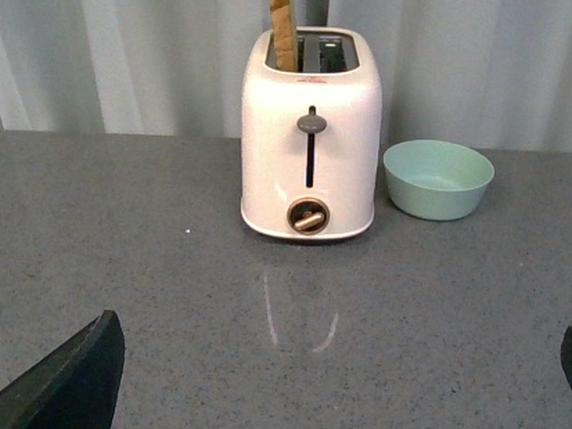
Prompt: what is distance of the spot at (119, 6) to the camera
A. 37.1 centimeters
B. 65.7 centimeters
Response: B.

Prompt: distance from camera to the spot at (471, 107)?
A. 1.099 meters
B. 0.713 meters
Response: B.

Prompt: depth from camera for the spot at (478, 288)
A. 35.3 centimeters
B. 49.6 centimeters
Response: B.

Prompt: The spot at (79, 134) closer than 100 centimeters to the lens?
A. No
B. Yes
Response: B.

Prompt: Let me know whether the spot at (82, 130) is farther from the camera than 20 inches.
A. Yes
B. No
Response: A.

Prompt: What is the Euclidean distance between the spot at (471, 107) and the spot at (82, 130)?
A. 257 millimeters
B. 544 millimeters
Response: B.

